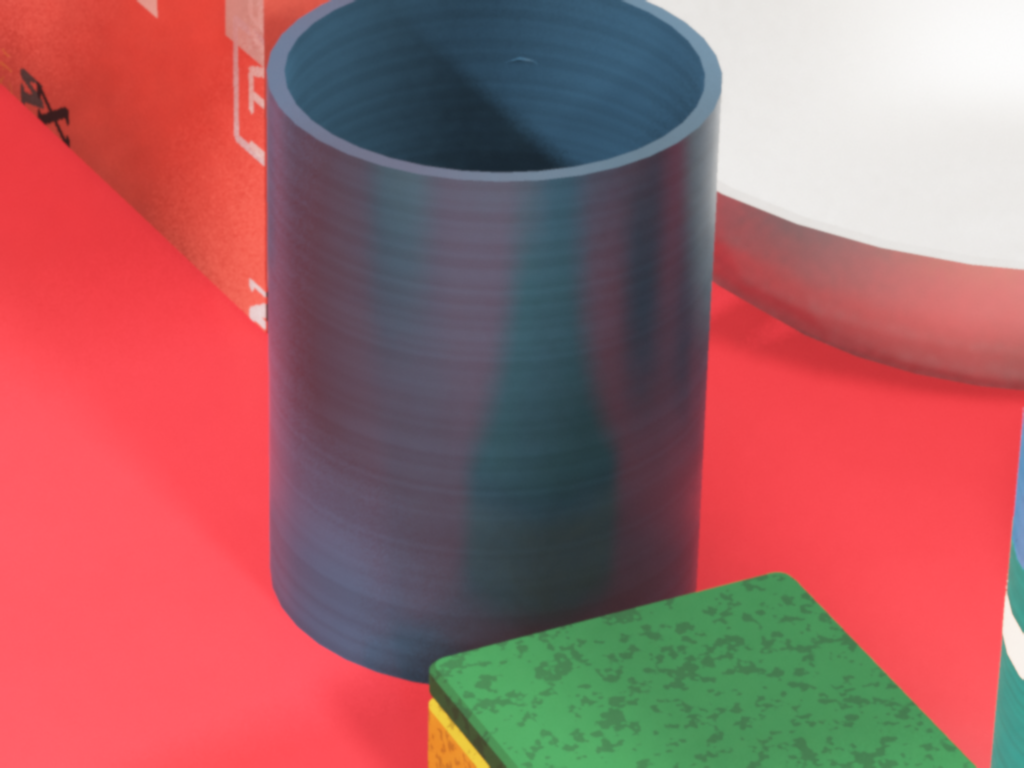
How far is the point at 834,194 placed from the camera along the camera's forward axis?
0.956m

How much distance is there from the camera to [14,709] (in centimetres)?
80.3

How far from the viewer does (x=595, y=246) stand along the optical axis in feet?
2.527

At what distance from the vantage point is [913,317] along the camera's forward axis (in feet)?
2.782

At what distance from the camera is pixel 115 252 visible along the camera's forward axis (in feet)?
3.080

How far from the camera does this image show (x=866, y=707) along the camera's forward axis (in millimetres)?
762

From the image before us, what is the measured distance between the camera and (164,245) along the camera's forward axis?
942 millimetres

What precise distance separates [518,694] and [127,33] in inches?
8.76

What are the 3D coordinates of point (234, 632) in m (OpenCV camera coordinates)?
(-0.049, 0.044, 0.824)

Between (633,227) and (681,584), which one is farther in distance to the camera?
(681,584)

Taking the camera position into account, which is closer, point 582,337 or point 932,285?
point 582,337

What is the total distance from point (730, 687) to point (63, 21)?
263 mm

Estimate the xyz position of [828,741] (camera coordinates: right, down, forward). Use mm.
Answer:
(51, 57, 753)

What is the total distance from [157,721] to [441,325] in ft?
0.286

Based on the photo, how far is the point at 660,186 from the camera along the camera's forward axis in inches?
30.44

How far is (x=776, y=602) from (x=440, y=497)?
5.9 cm

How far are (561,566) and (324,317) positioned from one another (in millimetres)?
60

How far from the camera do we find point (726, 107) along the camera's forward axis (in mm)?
963

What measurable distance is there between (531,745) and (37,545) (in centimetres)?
13.4

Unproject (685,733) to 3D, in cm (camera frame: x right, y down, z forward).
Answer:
(2.8, 5.6, 75.4)
